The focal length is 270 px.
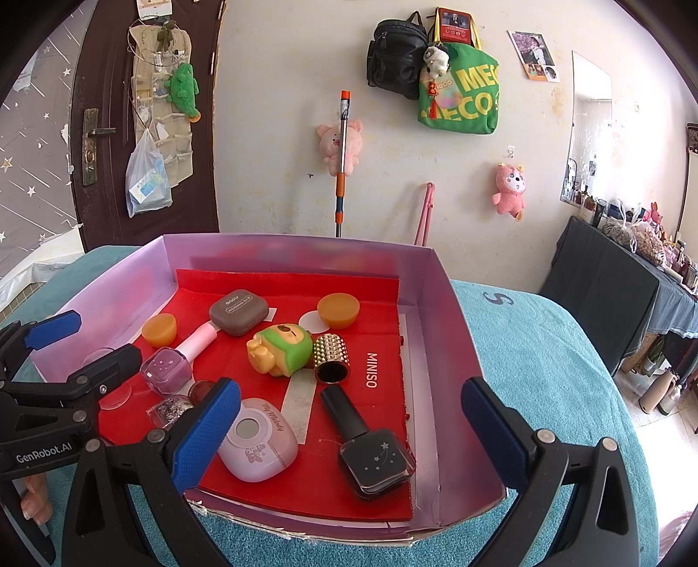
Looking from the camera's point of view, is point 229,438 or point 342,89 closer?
point 229,438

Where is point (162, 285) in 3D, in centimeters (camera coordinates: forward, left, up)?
(26.7, 22.9, 2.1)

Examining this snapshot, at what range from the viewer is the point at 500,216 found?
104.5cm

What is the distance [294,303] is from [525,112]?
49.59 inches

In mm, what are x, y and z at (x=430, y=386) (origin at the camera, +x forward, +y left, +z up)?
(186, -60, -62)

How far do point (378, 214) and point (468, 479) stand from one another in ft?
3.784

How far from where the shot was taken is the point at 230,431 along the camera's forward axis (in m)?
0.124

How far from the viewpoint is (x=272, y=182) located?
44.47 inches

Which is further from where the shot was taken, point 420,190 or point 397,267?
point 420,190

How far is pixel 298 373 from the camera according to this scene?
194 mm

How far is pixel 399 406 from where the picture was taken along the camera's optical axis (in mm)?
172

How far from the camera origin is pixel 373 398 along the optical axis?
0.581 feet

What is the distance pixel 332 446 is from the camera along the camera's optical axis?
14.5 cm

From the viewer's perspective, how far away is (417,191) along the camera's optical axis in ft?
3.470

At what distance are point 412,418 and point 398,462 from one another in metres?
0.047

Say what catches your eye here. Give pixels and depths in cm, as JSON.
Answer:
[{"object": "glitter bottle", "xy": [170, 410], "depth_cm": 12.3}, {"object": "teal cloth", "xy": [545, 349], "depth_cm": 22.3}, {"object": "gold studded cap", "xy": [332, 358], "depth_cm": 17.6}, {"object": "mop", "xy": [343, 162], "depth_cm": 93.0}, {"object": "pink compact", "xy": [258, 441], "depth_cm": 12.1}, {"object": "black nail polish bottle", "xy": [371, 445], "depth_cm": 12.8}]

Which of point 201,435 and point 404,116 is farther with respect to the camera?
point 404,116

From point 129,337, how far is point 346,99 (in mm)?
1021
